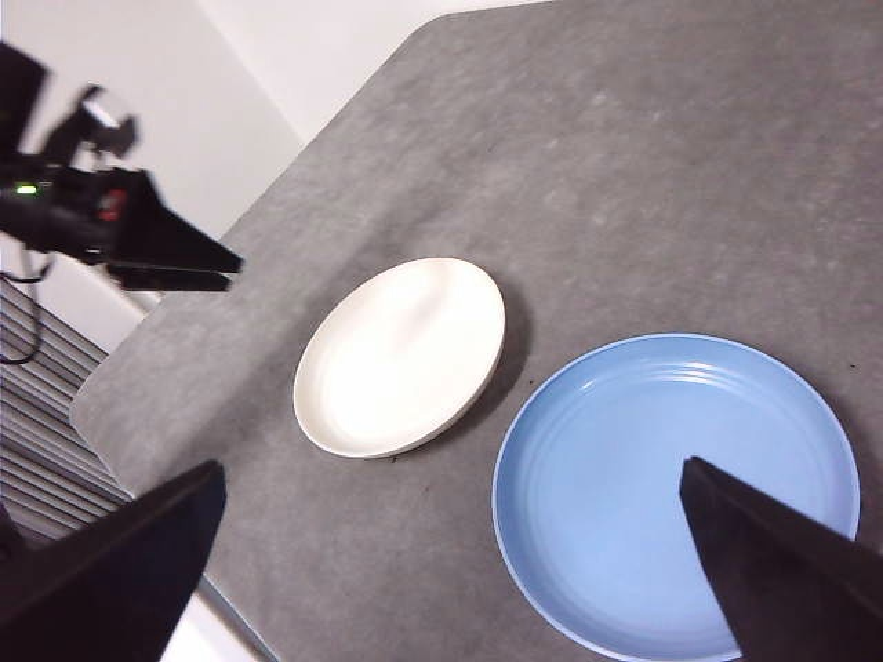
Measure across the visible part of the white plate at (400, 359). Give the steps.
Actual size ≈ 19.8 cm
Edges: (315, 443), (486, 273)
Size in the image = sqrt((486 - 315)^2 + (443 - 273)^2) = 241 px
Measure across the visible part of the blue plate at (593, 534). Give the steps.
Actual size ≈ 19.8 cm
Edges: (545, 616), (788, 368)
Size in the image = sqrt((788 - 545)^2 + (616 - 368)^2) = 347 px
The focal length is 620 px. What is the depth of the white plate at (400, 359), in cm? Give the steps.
Distance from the camera = focal length * actual size / size in the image = 620 * 19.8 / 241 = 50.9 cm
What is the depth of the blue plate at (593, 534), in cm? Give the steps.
Distance from the camera = focal length * actual size / size in the image = 620 * 19.8 / 347 = 35.4 cm
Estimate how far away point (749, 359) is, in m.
0.38
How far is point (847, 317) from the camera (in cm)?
38.8
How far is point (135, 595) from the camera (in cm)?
9.4
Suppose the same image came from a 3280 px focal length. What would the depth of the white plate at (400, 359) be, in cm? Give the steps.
Distance from the camera = focal length * actual size / size in the image = 3280 * 19.8 / 241 = 269.5 cm
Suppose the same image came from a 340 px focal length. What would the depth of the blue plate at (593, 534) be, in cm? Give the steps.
Distance from the camera = focal length * actual size / size in the image = 340 * 19.8 / 347 = 19.4 cm
